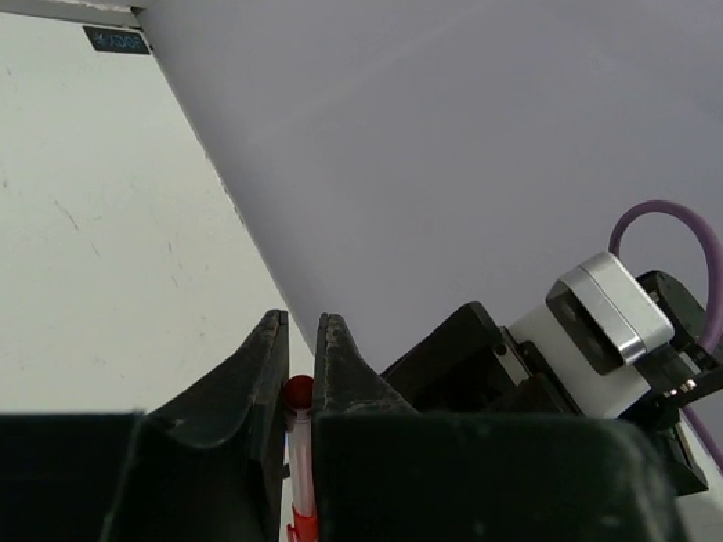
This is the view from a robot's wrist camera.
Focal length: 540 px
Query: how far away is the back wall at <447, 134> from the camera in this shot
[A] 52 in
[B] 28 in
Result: [B] 28 in
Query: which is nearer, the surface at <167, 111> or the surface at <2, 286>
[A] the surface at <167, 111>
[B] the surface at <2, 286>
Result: [B] the surface at <2, 286>
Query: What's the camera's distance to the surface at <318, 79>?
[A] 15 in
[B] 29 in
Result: [B] 29 in
